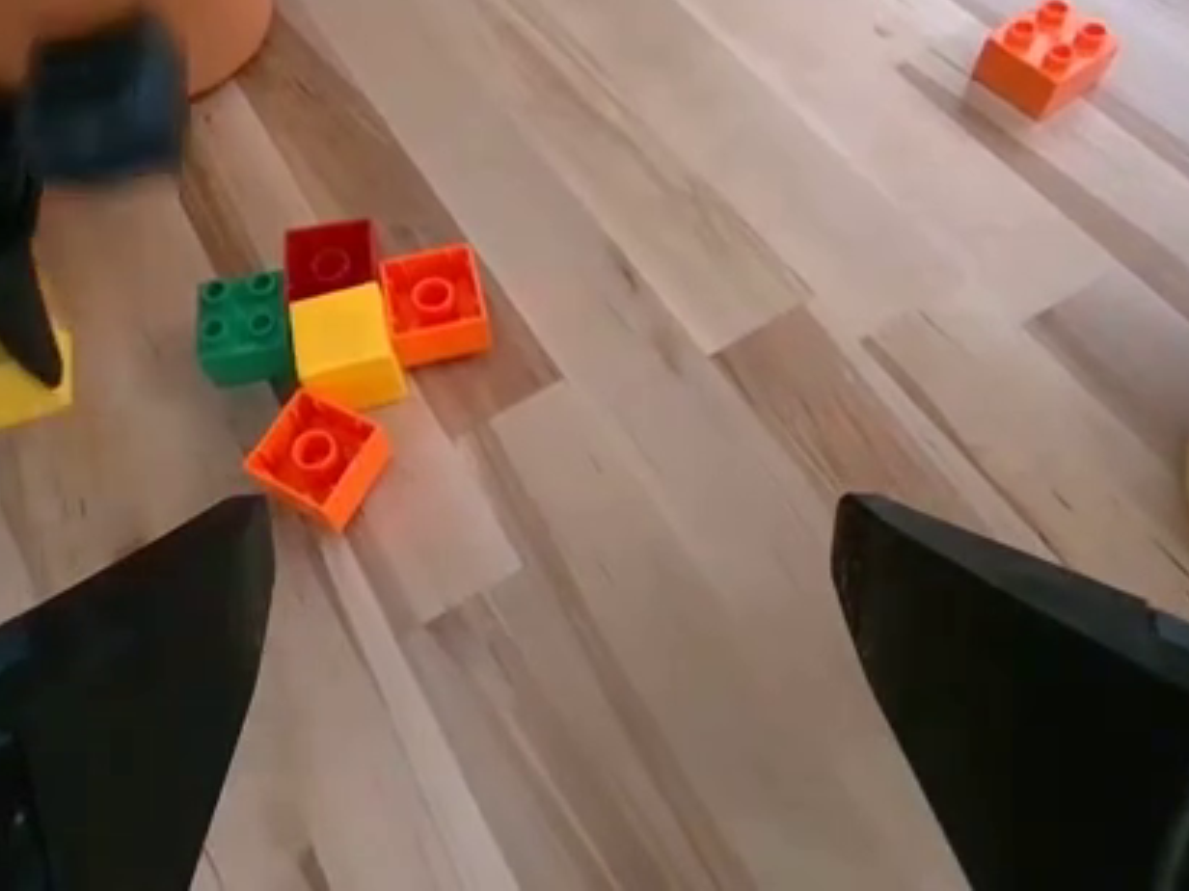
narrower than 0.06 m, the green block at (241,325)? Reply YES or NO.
YES.
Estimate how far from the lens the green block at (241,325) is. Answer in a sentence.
In camera coordinates, the green block at (241,325) has a depth of 0.318 m.
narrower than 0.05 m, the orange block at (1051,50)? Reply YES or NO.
YES.
